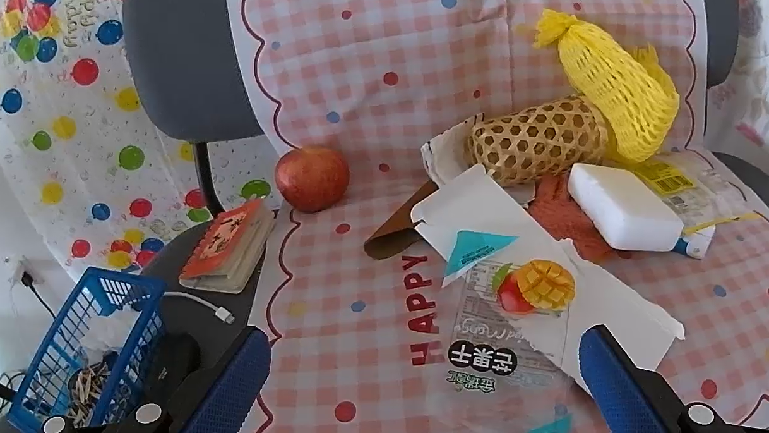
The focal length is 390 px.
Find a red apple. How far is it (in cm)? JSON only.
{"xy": [312, 177], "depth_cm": 39.3}
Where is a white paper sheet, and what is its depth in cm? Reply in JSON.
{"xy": [545, 247], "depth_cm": 27.5}
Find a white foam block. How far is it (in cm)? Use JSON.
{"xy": [621, 206], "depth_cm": 27.5}
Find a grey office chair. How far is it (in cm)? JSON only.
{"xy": [173, 45], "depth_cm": 33.4}
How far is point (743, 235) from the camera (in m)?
0.320
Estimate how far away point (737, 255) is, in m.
0.301
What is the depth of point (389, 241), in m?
0.360
